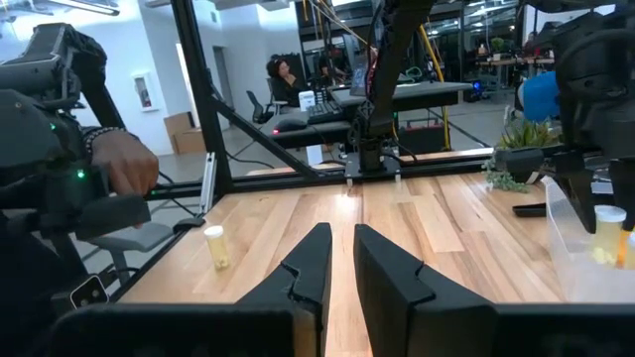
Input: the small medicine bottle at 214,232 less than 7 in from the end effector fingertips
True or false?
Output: false
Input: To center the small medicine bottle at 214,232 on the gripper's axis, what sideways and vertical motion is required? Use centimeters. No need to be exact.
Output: 16 cm left and 18 cm down
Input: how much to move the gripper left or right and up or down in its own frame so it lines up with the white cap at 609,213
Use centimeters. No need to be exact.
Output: 29 cm right and 9 cm down
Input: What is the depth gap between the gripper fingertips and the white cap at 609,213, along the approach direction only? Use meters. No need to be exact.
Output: 0.19 m
